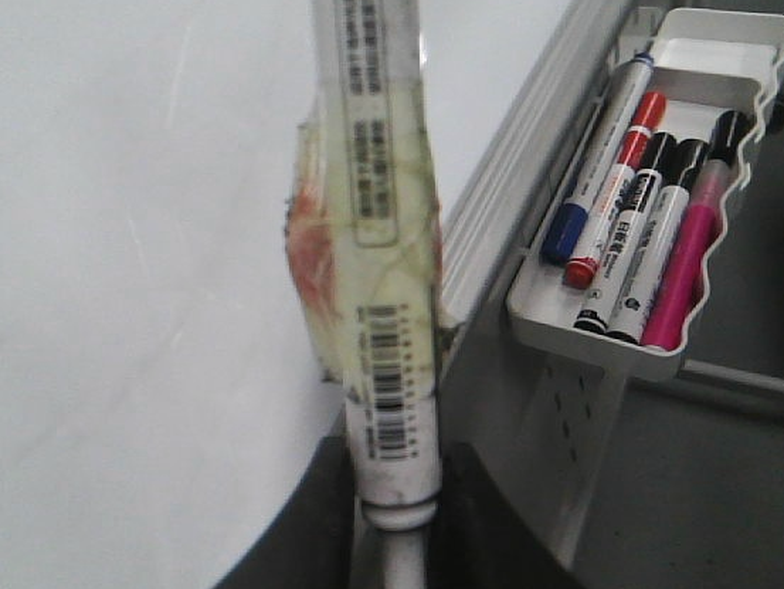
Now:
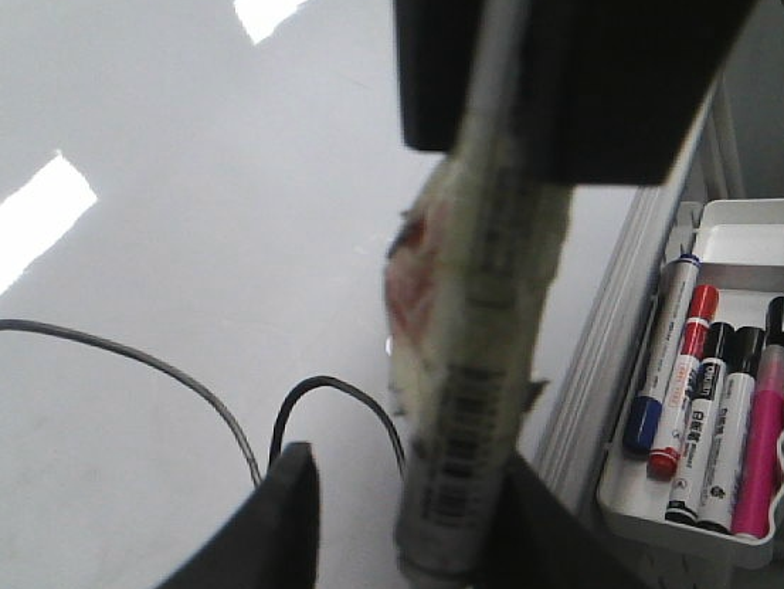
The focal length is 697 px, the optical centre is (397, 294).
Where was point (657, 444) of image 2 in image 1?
[576, 254]
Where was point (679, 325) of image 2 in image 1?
[620, 131]
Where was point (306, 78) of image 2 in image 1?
out of view
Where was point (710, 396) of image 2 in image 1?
[640, 208]
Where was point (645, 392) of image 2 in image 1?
[573, 199]
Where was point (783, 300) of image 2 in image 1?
[733, 114]
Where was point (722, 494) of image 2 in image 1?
[637, 306]
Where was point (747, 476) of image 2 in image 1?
[666, 290]
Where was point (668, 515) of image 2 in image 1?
[578, 324]
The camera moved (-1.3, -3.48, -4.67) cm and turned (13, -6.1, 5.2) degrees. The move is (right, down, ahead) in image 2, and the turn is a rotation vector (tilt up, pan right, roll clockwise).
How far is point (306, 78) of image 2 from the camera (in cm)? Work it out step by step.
Match in image 1: out of view, so can't triangulate
Depth ≈ 28.7 cm
